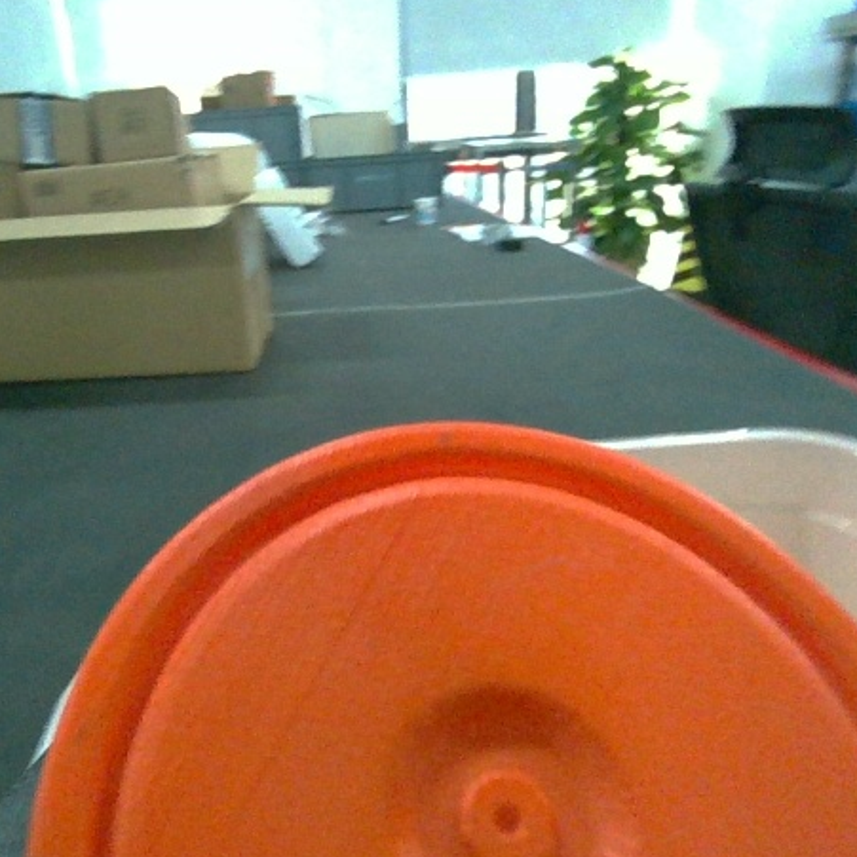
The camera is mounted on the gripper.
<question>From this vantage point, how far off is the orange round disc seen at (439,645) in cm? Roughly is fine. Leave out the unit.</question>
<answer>7</answer>
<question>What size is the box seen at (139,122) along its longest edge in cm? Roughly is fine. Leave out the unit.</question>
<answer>13</answer>
